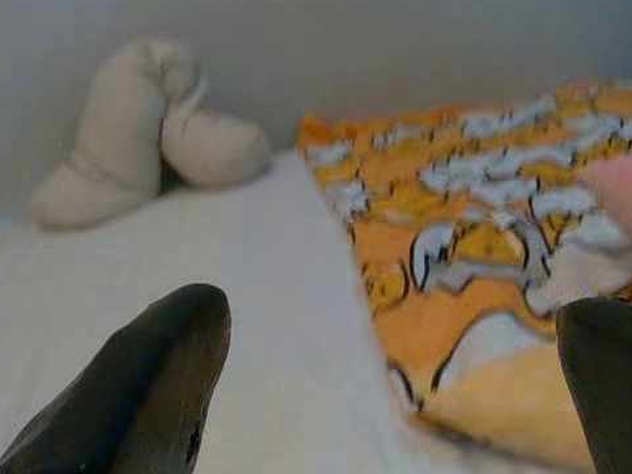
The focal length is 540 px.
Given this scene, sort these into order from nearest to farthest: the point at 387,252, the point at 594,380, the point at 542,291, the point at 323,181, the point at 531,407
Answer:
the point at 594,380 < the point at 531,407 < the point at 542,291 < the point at 387,252 < the point at 323,181

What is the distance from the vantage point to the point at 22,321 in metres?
0.708

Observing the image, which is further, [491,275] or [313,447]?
[491,275]

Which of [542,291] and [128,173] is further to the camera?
[128,173]

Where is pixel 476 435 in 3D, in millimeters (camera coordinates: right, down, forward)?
(110, 136, 347)

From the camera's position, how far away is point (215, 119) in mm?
1043

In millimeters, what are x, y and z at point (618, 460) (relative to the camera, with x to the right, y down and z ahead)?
(47, 35, 77)

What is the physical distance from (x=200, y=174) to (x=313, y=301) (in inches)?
20.58

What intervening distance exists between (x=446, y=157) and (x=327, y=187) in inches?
8.43

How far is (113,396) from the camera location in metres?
0.064

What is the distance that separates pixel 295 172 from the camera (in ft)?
3.375

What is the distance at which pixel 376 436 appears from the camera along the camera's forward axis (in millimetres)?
392

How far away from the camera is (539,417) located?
0.330m

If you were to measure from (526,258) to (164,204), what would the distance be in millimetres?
694

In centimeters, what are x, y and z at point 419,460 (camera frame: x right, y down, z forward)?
(7.3, 15.8, 36.1)

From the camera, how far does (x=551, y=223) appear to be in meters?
0.611

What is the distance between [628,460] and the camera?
7.3 cm

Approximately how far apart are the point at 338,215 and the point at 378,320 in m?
0.296

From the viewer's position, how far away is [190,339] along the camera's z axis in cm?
8.5

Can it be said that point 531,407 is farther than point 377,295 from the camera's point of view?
No

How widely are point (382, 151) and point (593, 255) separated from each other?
537mm

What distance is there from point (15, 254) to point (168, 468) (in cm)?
100.3

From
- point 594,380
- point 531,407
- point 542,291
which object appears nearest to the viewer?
point 594,380
